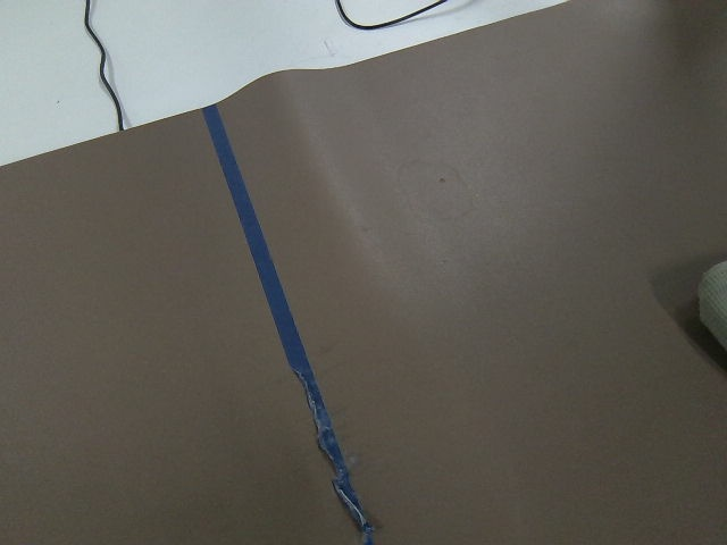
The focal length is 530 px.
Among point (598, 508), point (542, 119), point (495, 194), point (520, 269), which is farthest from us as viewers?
point (542, 119)

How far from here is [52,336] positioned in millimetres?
288

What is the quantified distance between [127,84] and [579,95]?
40.9 cm

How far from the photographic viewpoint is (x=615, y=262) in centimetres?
30.2

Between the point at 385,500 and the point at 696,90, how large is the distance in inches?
13.43

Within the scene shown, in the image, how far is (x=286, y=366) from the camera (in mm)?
278

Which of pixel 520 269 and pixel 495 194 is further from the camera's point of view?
pixel 495 194

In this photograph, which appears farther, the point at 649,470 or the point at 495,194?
the point at 495,194

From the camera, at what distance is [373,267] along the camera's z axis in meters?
0.304

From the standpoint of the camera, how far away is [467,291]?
29.6 cm

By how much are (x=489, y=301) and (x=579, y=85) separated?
18.3 centimetres

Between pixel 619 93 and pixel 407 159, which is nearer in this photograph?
pixel 407 159

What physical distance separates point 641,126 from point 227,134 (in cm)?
27.3

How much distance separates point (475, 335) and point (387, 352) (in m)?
0.048

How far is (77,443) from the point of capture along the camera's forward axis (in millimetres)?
262

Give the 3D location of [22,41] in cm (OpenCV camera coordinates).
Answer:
(-35.1, -24.1, 53.9)

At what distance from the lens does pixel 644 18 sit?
396 mm

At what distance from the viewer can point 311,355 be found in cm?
28.0

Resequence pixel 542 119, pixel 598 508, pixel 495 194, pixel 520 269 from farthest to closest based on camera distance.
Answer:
pixel 542 119 → pixel 495 194 → pixel 520 269 → pixel 598 508

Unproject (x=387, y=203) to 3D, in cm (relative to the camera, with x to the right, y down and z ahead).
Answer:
(1.5, -4.4, 32.3)

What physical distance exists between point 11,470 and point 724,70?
0.503 metres

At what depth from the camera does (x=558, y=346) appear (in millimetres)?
280

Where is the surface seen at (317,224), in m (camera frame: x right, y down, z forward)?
(-0.028, -0.031, 0.317)
